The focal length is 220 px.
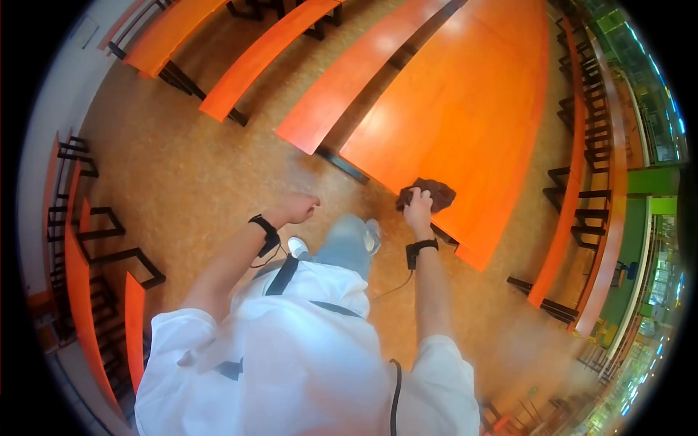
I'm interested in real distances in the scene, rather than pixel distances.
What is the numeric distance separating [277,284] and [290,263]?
0.073 m

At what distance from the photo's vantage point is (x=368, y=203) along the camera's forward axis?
147.0cm

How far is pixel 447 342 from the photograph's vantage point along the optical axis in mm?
302

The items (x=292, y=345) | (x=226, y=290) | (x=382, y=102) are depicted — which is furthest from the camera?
(x=382, y=102)

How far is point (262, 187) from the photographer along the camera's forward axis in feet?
4.691

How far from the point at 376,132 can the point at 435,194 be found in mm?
276

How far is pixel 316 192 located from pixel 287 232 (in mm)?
330

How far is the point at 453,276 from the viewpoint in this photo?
1.461 metres

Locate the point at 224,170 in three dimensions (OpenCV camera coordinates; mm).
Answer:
(-929, -342, 1370)

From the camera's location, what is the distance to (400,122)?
26.59 inches

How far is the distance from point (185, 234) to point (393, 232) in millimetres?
1531

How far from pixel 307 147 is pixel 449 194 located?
70.0 cm

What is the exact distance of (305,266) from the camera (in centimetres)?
49.9

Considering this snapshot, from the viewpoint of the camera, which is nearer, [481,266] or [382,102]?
[382,102]

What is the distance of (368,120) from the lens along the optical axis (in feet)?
2.223

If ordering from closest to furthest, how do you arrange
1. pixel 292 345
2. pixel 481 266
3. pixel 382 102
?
pixel 292 345, pixel 382 102, pixel 481 266

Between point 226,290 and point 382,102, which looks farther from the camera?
point 382,102

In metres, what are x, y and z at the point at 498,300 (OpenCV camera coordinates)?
(1.188, 0.680, 1.468)

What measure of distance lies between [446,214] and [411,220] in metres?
0.188

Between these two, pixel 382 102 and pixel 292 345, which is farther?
pixel 382 102

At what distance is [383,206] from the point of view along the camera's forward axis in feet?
4.675

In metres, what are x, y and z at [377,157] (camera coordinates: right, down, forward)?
(0.071, -0.189, 0.679)

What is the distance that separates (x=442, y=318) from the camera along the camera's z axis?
1.258 ft
